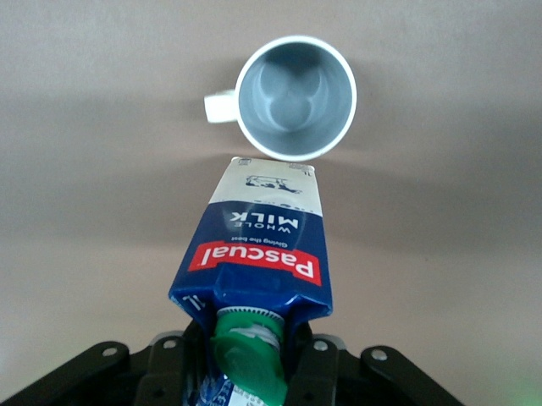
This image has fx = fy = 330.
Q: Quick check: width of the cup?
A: 8.7 centimetres
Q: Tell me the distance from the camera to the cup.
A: 30.8 centimetres
